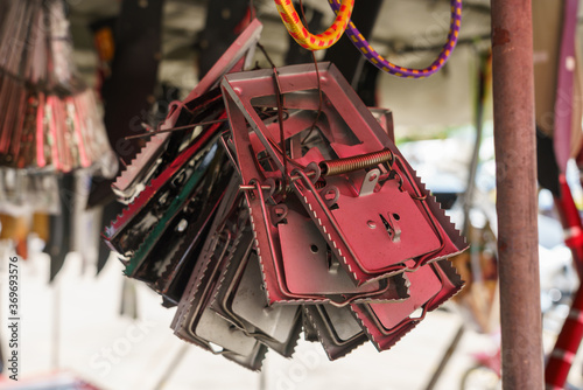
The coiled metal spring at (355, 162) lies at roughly 630 mm from the camera.
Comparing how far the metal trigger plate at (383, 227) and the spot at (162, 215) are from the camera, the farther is the spot at (162, 215).
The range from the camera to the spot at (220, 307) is 671 mm.
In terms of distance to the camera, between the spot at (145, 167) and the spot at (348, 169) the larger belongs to the spot at (145, 167).
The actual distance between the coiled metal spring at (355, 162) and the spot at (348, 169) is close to 8 mm.
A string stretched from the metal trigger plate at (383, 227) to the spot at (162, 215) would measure 203 mm.
